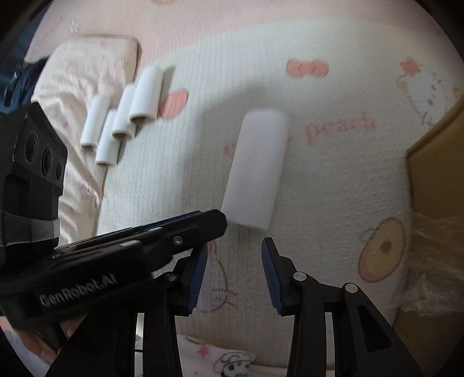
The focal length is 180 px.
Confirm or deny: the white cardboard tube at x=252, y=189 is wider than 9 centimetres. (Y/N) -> N
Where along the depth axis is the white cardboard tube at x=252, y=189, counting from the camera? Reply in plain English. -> The distance from the camera to the white cardboard tube at x=252, y=189 is 13.6 centimetres.
